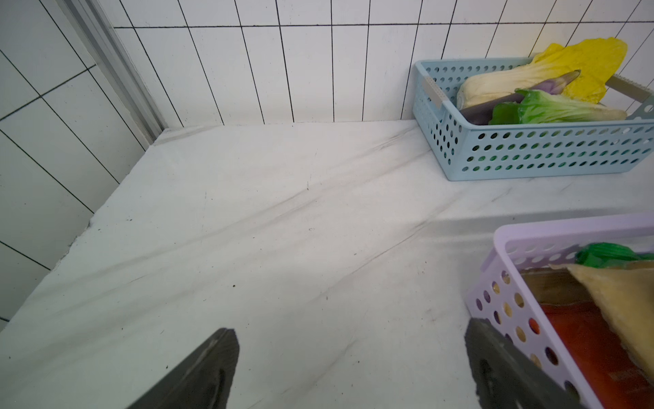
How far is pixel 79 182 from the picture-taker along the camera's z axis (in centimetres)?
29.7

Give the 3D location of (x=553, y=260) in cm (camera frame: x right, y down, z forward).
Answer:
(15.9, 3.8, 17.0)

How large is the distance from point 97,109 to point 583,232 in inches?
22.16

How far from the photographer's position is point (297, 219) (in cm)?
27.3

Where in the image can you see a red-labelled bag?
[583, 339]

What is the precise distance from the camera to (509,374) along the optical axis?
68 mm

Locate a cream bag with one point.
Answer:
[622, 300]

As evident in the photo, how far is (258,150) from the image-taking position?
0.367 m

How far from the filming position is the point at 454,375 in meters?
0.175

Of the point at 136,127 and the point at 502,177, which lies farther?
the point at 136,127

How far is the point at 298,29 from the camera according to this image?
1.126 feet

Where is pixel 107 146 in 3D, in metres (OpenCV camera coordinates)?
(-0.340, -0.081, 0.337)

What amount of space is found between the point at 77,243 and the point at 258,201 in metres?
0.196

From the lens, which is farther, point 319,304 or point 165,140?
point 165,140

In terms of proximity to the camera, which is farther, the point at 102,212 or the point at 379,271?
the point at 102,212

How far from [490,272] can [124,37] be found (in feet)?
1.761

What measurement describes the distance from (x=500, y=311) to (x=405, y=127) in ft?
1.031

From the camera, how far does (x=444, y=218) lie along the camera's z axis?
272 millimetres

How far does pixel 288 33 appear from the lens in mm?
345
